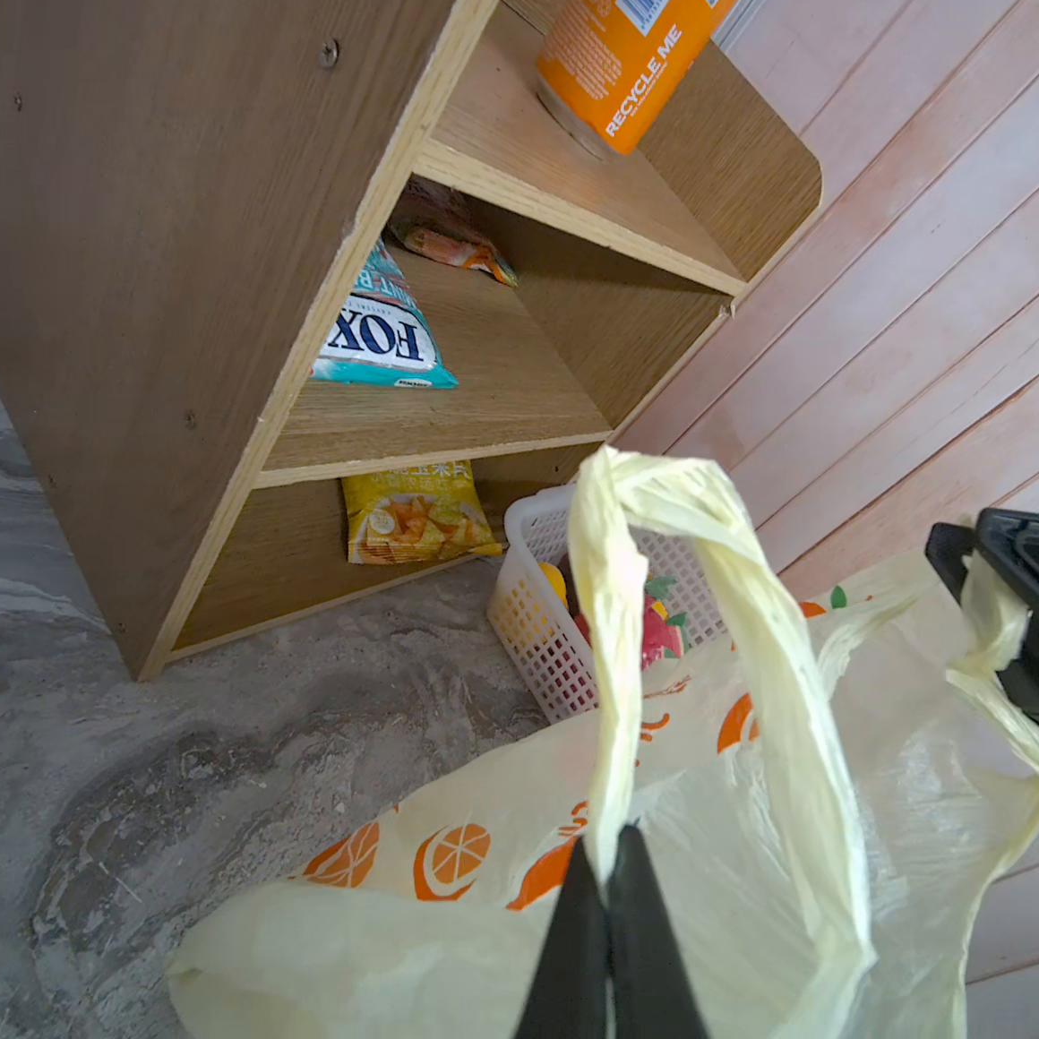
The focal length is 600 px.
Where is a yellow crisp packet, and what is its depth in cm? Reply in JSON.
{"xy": [417, 518], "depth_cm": 48.9}
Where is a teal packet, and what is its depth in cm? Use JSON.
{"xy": [375, 350], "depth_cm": 31.7}
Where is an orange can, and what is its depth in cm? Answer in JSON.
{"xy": [626, 40], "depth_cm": 28.5}
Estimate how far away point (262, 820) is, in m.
0.338
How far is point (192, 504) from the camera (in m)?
0.269
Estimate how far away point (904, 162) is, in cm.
56.3
